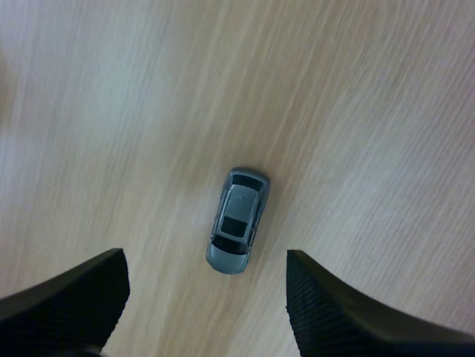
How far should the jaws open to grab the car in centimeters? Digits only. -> 2.5
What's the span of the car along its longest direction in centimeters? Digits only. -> 6.8
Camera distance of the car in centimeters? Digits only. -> 16.5
